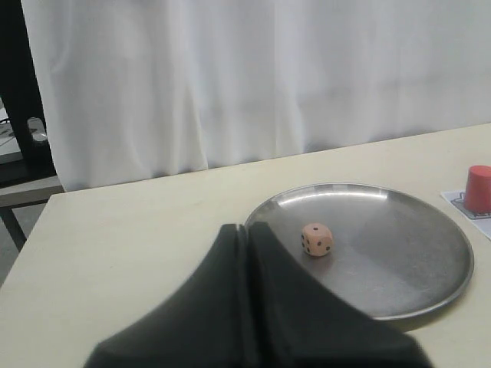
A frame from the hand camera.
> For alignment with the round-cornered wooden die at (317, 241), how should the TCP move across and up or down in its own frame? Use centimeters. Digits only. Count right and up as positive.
(8.1, -15.7)
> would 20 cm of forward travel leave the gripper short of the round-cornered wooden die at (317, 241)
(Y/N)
Y
